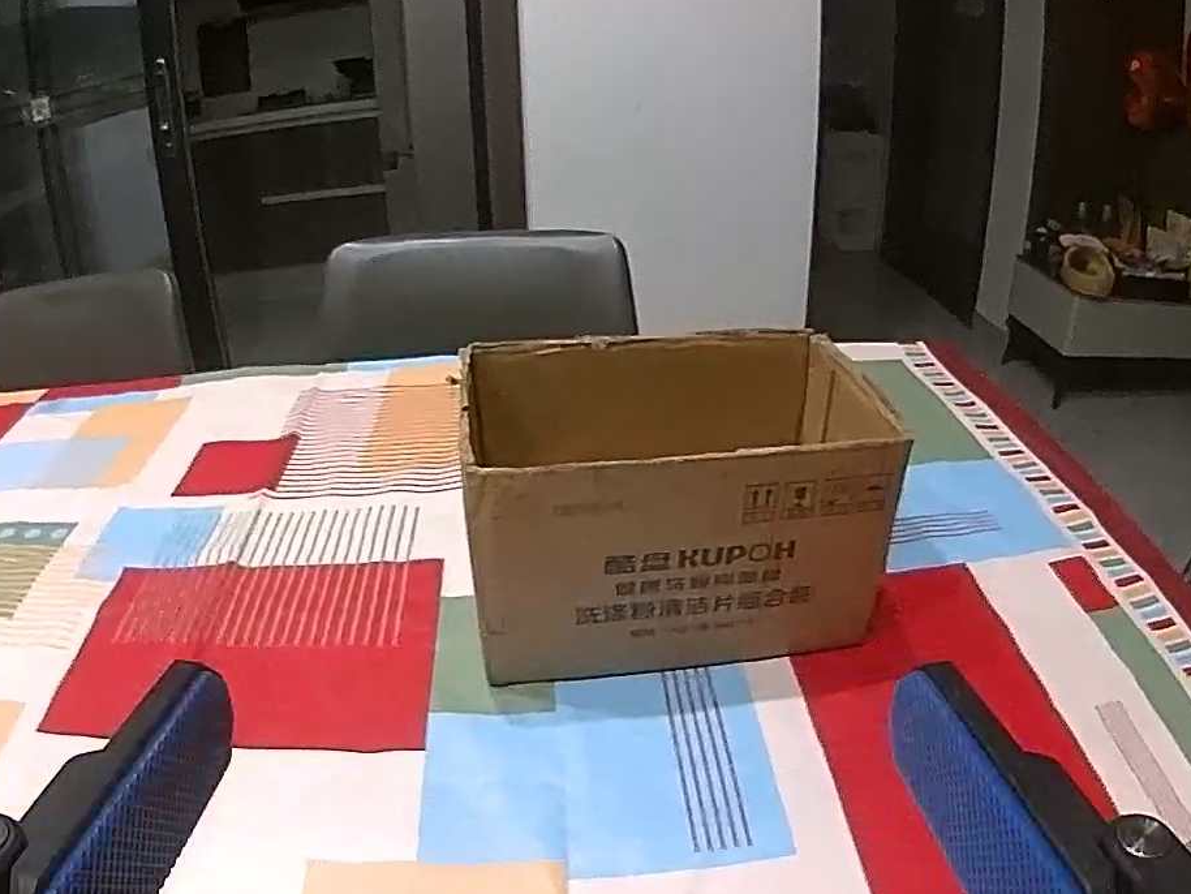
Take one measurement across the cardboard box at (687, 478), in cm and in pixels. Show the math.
Real size ≈ 20.5 cm
Opposite edges: (679, 338), (699, 663)
Size in the image = √((699 − 679)² + (663 − 338)²) = 326 px
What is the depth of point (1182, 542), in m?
1.616
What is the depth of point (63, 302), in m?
0.888
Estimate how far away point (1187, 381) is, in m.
2.351
